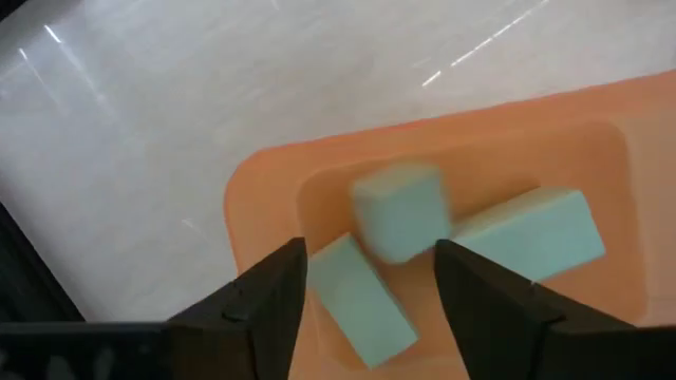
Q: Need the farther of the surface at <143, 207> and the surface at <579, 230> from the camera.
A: surface at <143, 207>
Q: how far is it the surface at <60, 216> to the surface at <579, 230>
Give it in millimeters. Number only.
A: 257
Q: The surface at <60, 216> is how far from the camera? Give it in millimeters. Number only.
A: 187
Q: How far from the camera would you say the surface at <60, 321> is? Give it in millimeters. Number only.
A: 180
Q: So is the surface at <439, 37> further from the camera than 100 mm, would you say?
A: Yes.
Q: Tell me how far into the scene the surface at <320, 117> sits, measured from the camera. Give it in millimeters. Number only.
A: 174
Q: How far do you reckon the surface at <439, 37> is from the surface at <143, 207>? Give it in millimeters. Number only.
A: 178
